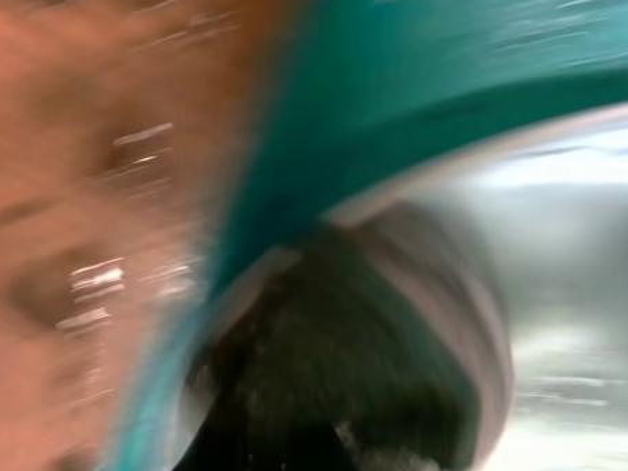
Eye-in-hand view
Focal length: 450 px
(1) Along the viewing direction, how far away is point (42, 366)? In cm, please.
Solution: 11.4 centimetres or so.
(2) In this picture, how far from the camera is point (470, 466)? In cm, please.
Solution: Point (470, 466) sits about 11.2 centimetres away.
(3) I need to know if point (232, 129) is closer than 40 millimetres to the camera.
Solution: No
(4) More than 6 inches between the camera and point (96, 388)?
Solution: No
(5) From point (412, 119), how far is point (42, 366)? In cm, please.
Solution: Best guess: 11.1 centimetres.
